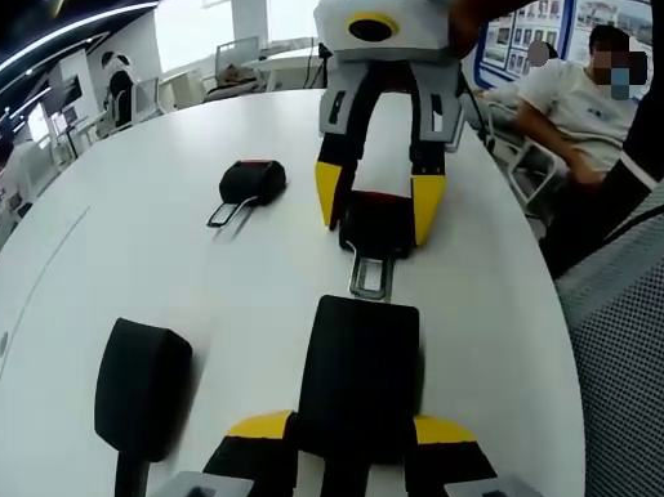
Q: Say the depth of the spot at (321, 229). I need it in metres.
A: 0.212 metres
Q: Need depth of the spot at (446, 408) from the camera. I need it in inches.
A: 4.5 inches
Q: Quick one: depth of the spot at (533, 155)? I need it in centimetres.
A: 82.1 centimetres
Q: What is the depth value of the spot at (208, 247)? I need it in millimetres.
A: 205 millimetres
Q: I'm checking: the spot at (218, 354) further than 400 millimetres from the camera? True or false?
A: False
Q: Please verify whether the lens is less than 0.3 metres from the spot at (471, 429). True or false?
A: True
